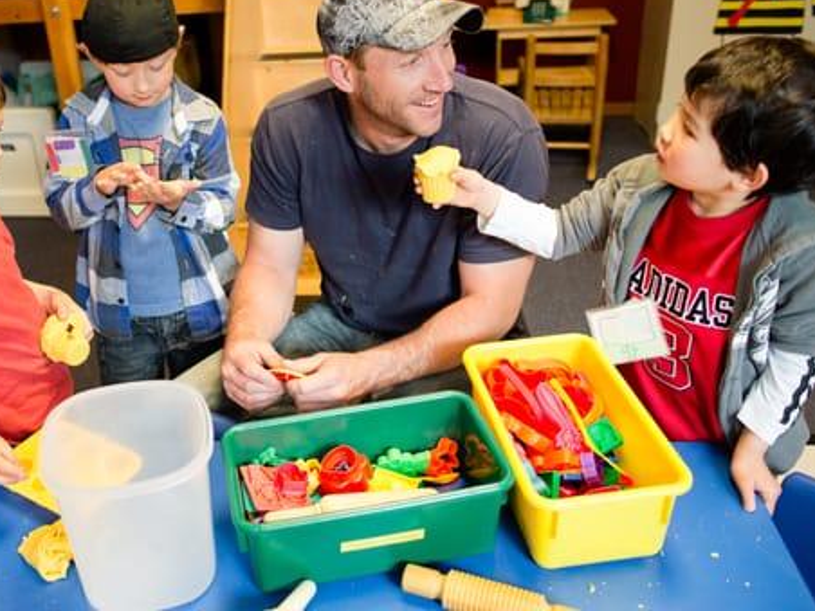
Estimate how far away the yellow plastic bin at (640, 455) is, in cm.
101.5
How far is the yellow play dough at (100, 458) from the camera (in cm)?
112.4
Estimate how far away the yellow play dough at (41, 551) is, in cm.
108.6
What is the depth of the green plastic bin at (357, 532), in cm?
101.6
